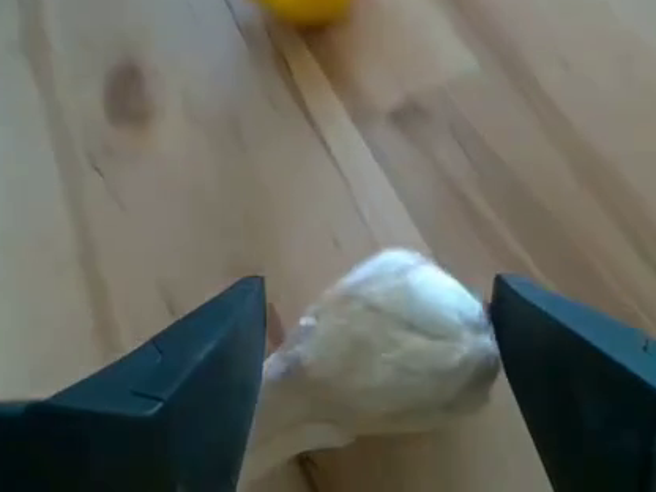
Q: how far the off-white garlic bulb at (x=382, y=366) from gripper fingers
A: 1.6cm.
